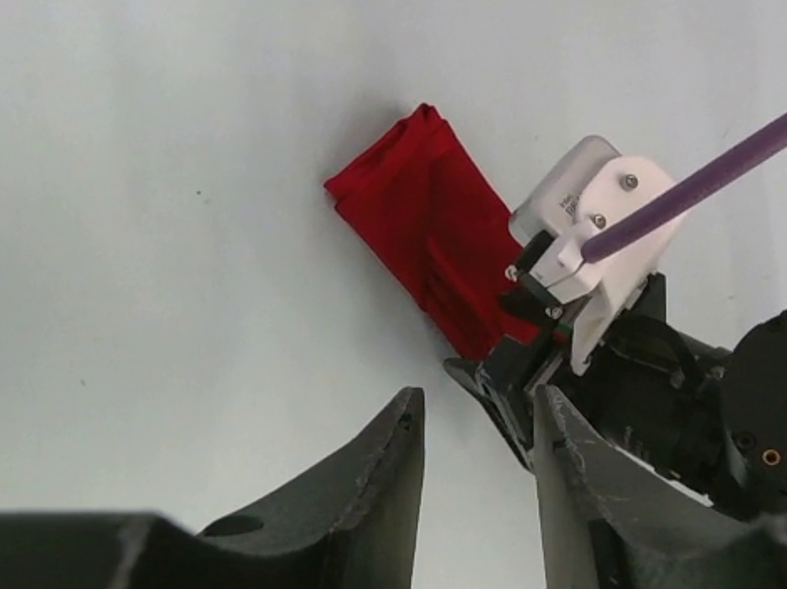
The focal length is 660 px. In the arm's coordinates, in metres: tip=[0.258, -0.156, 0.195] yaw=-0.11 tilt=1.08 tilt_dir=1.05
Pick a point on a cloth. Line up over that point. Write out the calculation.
Cloth: pixel (413, 195)
Where the gripper would land: (233, 382)
Offset right in the image ≈ 0.083 m
Offset up in the image ≈ 0.095 m
Image right, in the arm's axes = (cos(yaw), sin(yaw)) = (cos(-0.11), sin(-0.11)) = (0.994, -0.110)
Image up, in the arm's axes = (-sin(yaw), cos(yaw)) = (0.110, 0.994)
Move = offset right × image right + offset up × image up = 0.083 × (0.994, -0.110) + 0.095 × (0.110, 0.994) = (0.093, 0.085) m
New position = tip + move = (0.258, -0.156) + (0.093, 0.085) = (0.351, -0.071) m
Length of the move = √(0.093² + 0.085²) = 0.126 m
Lined up to begin with (within 0.02 m)? 0.126 ≥ 0.02, so no
